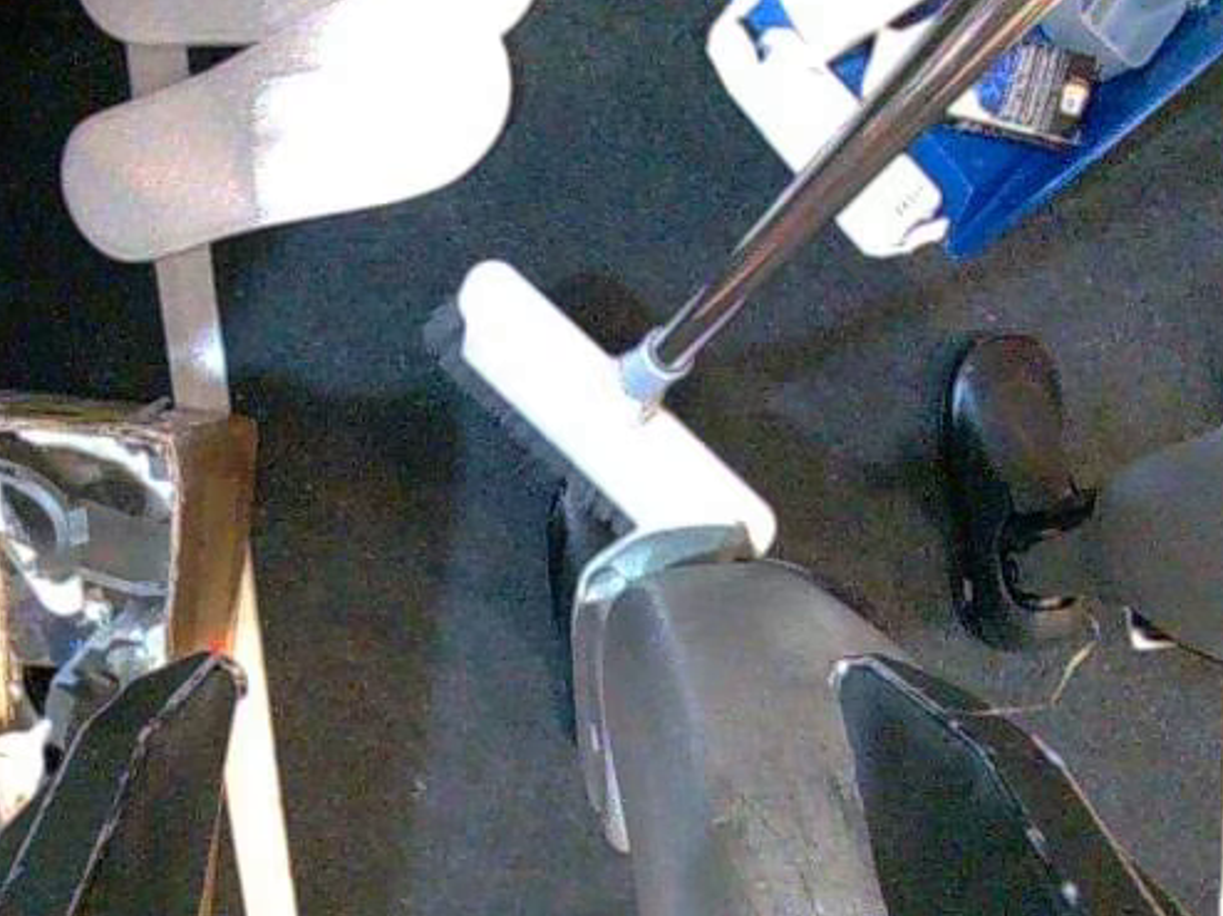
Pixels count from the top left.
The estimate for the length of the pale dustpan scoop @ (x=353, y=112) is 26cm.
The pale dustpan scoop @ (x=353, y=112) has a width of 10cm.
